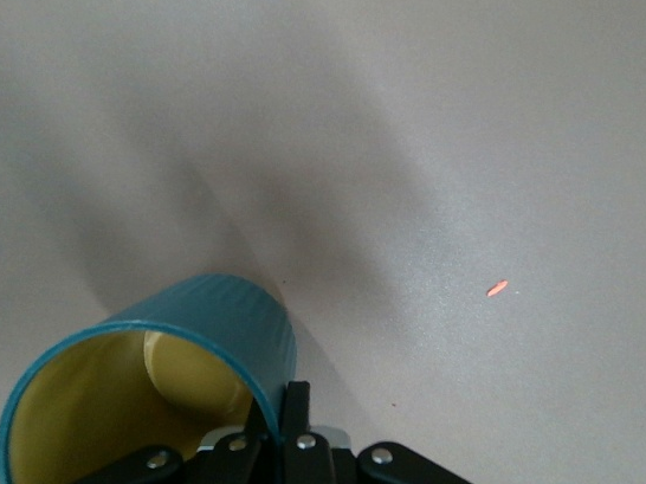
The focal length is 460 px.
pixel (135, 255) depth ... 23.0 cm
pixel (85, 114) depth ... 22.4 cm
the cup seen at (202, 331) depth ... 13.2 cm
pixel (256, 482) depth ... 11.3 cm
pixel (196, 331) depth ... 13.0 cm
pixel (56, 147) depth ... 22.6 cm
